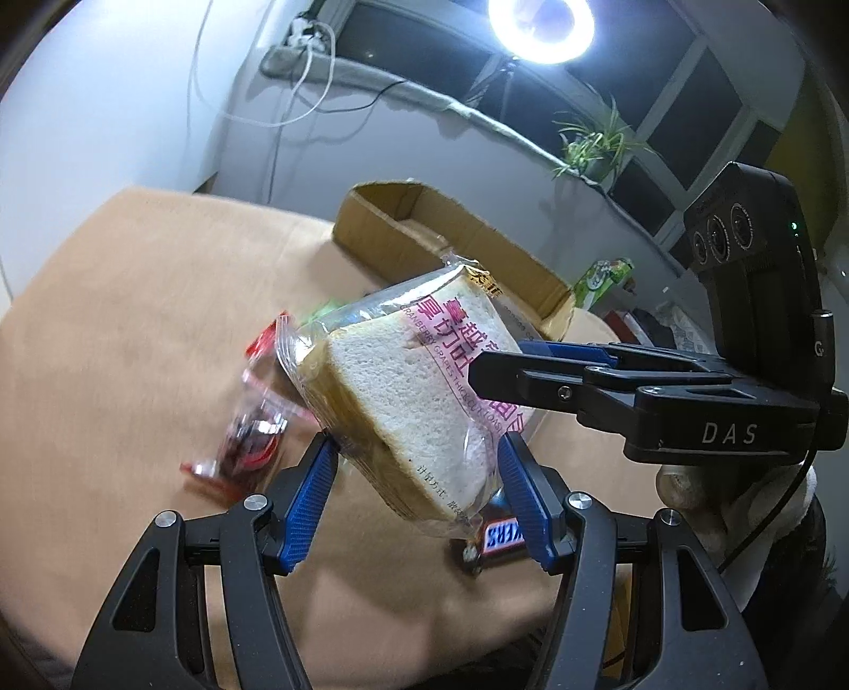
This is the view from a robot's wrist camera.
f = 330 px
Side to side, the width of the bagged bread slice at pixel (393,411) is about 4.4 centimetres.
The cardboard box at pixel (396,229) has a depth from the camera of 27.9 centimetres.
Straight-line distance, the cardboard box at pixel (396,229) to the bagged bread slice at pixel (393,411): 21.9 centimetres.
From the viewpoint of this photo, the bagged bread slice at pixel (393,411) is 10.3 centimetres away.
